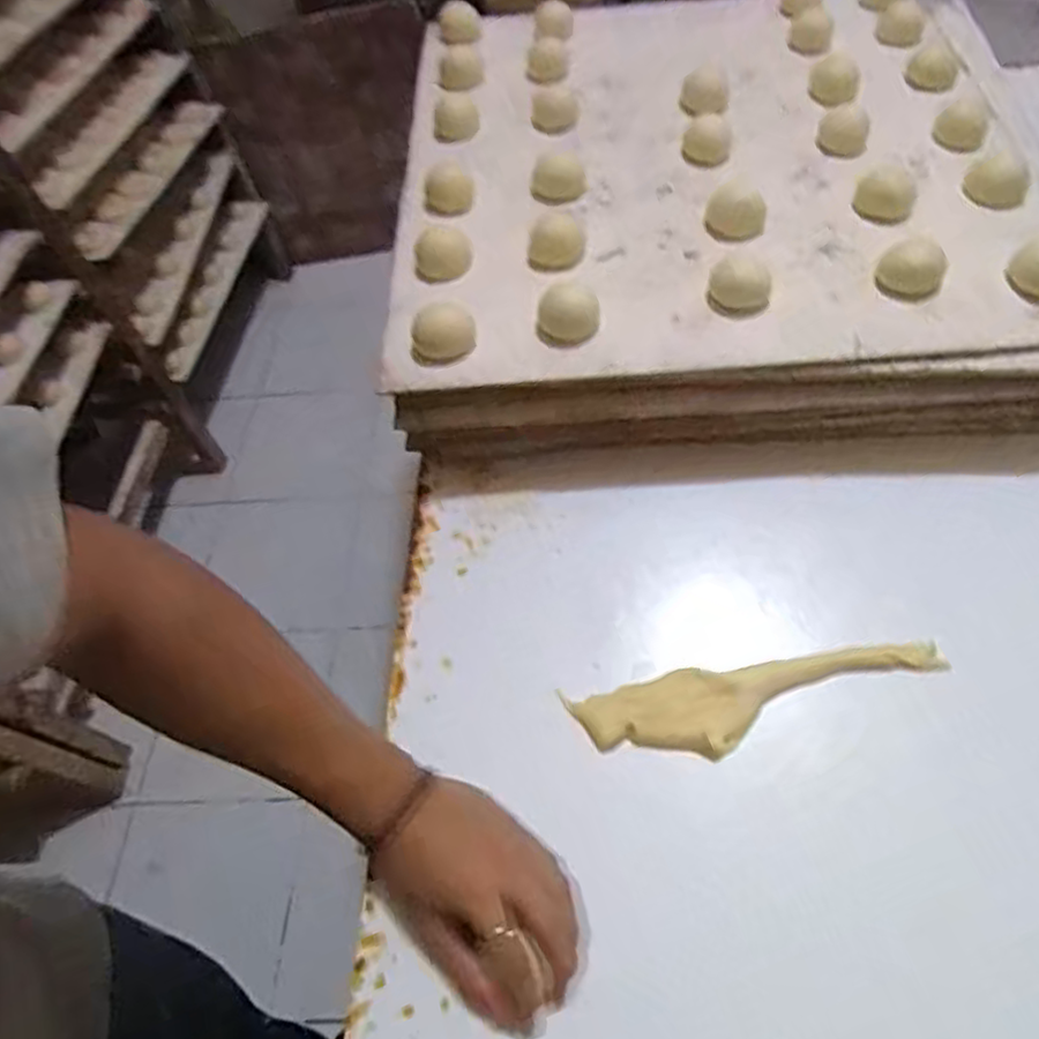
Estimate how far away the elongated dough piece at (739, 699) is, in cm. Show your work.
Edge pixels: (570, 716), (947, 667)
Physical size: about 26.6 cm
Size in the image = sqrt((947 - 570)^2 + (716 - 667)^2) = 380 px
Focal length: about 750 px
Distance from the camera = focal length * physical size / size in the image = 750 * 26.6 / 380 = 52.5 cm
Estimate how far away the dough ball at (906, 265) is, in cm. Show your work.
Edge pixels: (874, 269), (947, 269)
Physical size: about 5.7 cm
Size in the image = 947 - 874 = 73 px
Distance from the camera = focal length * physical size / size in the image = 750 * 5.7 / 73 = 58.6 cm
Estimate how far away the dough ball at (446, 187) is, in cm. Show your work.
Edge pixels: (449, 162), (449, 217)
Physical size: about 5.1 cm
Size in the image = 217 - 162 = 55 px
Distance from the camera = focal length * physical size / size in the image = 750 * 5.1 / 55 = 69.5 cm
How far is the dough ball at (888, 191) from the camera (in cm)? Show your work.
Edge pixels: (852, 196), (916, 196)
Physical size: about 5.5 cm
Size in the image = 916 - 852 = 64 px
Distance from the camera = focal length * physical size / size in the image = 750 * 5.5 / 64 = 64.5 cm
